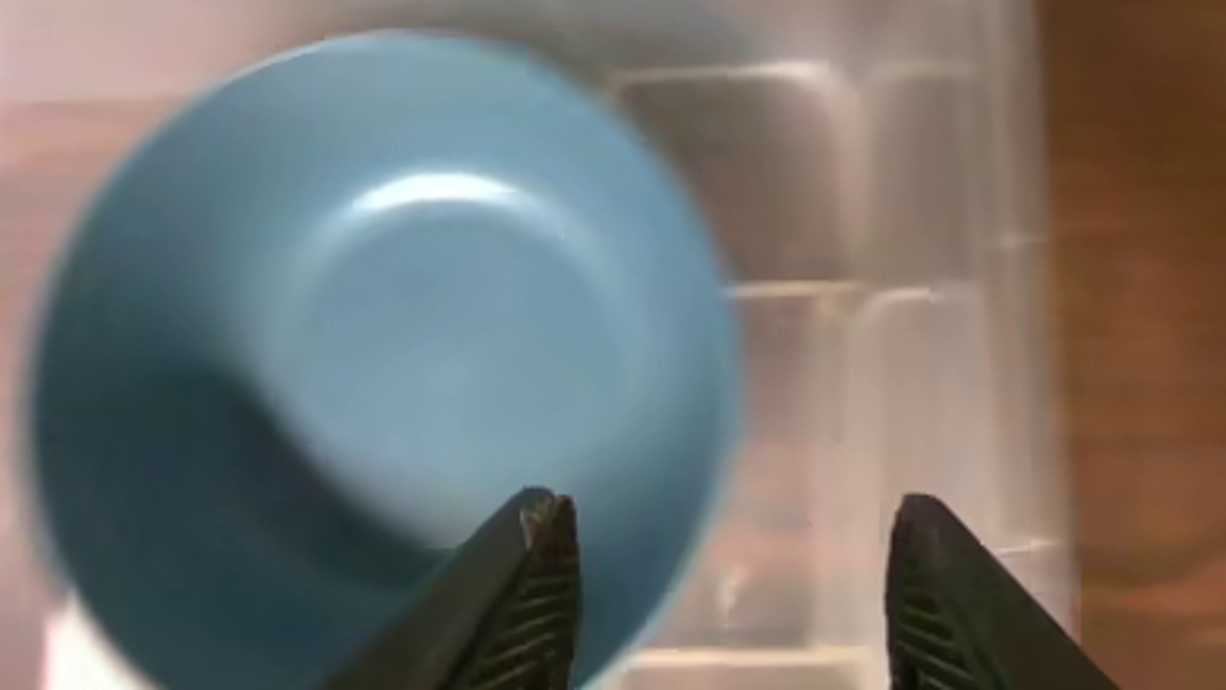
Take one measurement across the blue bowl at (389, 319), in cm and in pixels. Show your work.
Actual size ≈ 16.6 cm
Opposite edges: (30, 414), (734, 330)
Size in the image = sqrt((734 - 30)^2 + (414 - 330)^2) = 709 px
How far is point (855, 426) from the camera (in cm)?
29.9
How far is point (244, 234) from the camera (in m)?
0.281
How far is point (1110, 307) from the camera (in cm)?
30.2
